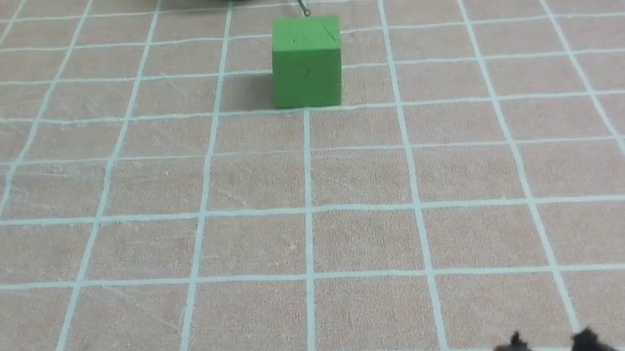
Looking through the camera, the surface at 546,290 is about 29.6 centimeters away.
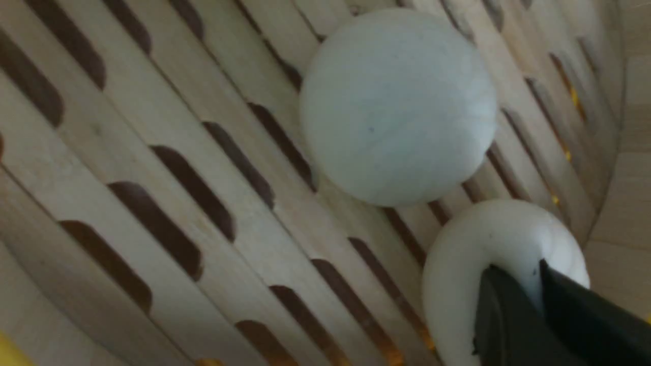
Looking through the camera, the surface at 359,60 is about 12.0 centimeters away.
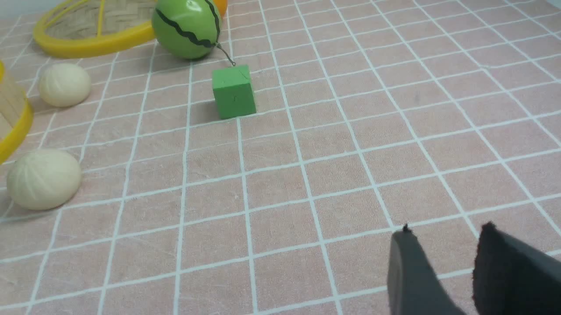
Looking through the camera, the surface at 89,145 is about 38.9 centimeters away.
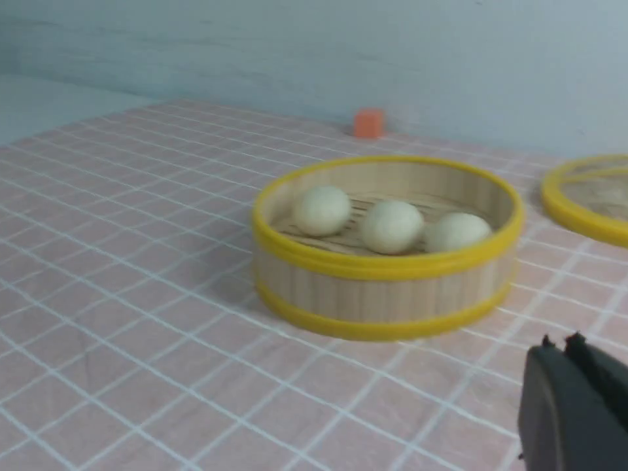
Looking through the camera, the surface at 431,252 is about 46.8 centimeters away.
